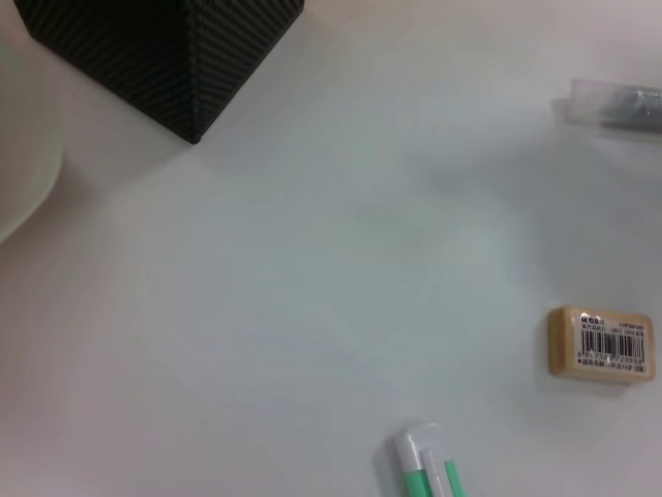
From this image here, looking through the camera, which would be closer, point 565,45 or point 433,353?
point 433,353

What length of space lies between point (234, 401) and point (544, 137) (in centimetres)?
14.8

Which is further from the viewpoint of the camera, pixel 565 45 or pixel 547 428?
pixel 565 45

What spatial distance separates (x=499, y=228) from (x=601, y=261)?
0.039 m

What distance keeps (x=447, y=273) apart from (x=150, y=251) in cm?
10.0

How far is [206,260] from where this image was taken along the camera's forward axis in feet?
0.678

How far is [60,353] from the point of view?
193 mm

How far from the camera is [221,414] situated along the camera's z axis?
0.195 meters

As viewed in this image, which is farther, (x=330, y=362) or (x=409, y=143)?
(x=409, y=143)

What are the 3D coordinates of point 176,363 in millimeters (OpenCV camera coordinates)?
(-46, 35, 197)

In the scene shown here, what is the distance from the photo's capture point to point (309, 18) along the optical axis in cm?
23.7

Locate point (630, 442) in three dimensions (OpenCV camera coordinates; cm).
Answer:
(10.2, 6.4, 21.2)

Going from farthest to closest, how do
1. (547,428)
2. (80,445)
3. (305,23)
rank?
(305,23) → (547,428) → (80,445)

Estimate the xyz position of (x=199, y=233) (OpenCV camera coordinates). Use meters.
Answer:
(-0.041, -0.006, 0.209)

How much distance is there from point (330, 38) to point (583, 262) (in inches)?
4.84

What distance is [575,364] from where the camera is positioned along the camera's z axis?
0.204 meters

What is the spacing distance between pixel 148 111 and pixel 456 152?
109mm

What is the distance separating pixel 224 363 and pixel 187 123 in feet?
0.256

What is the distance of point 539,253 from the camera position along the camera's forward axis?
225mm

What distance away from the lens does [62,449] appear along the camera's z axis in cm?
18.6

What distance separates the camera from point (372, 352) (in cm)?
20.7

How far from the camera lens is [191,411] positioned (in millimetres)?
194

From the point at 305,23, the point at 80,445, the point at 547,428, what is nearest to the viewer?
the point at 80,445
